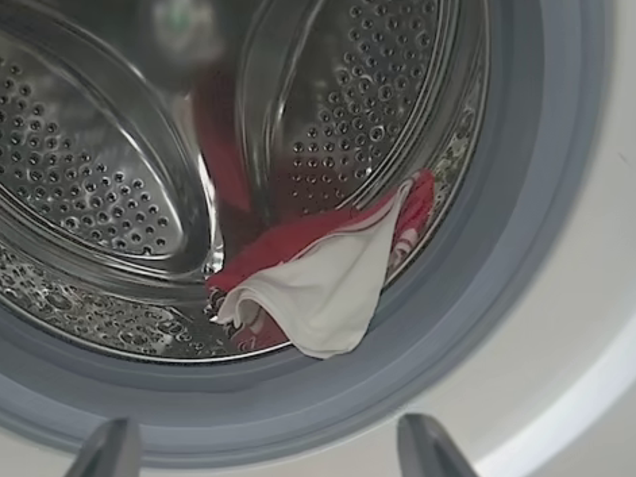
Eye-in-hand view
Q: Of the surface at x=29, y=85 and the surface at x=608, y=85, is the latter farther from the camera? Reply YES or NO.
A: NO.
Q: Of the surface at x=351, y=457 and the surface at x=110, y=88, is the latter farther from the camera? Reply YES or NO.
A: YES.
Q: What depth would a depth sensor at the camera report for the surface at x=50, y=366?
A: 31.5cm.
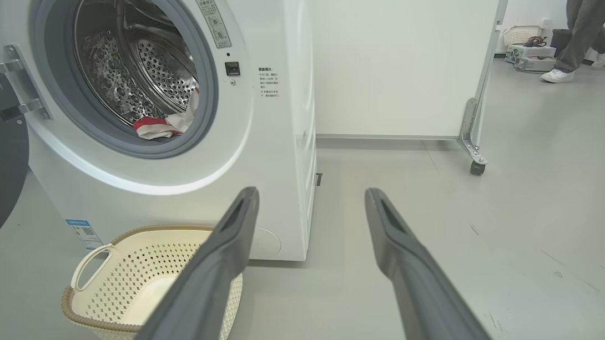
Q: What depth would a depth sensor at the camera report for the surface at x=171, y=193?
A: 54.3cm.
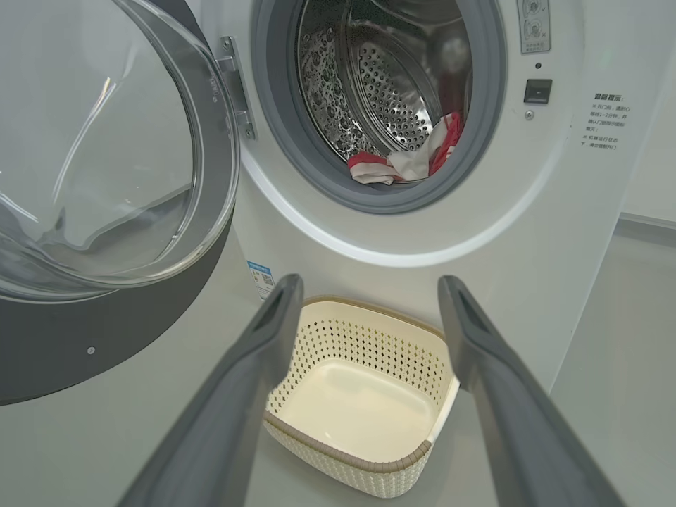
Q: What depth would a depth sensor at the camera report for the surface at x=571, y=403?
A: 51.4cm.
